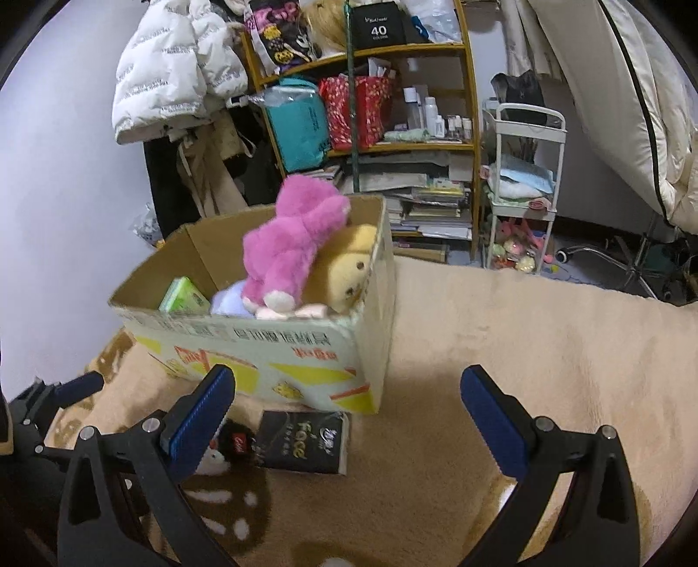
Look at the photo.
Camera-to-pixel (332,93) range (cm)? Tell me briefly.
The depth of pixel (332,93) is 67.2cm.
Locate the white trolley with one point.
(524,192)
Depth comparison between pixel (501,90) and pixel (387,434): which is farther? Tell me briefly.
In this photo, of pixel (501,90) and pixel (387,434), the more distant one is pixel (501,90).
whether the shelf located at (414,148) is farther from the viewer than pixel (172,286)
yes
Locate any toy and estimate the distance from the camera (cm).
(218,456), 15.7cm
